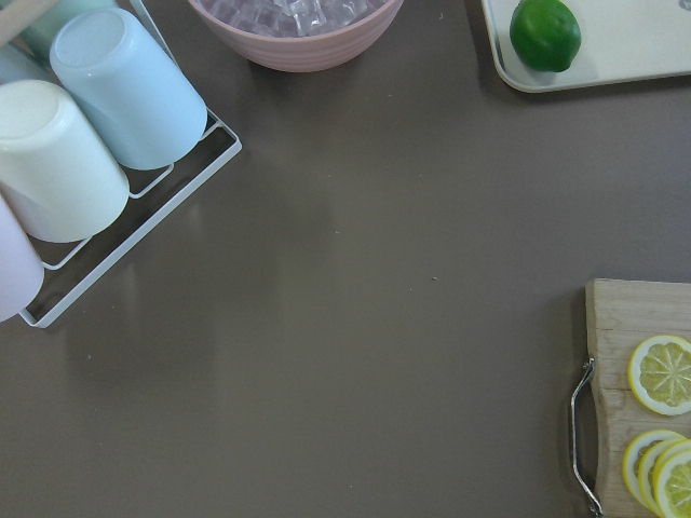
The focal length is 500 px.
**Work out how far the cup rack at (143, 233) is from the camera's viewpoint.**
42 cm

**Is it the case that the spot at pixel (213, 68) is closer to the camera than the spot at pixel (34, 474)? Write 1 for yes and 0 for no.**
0

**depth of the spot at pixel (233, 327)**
40 cm

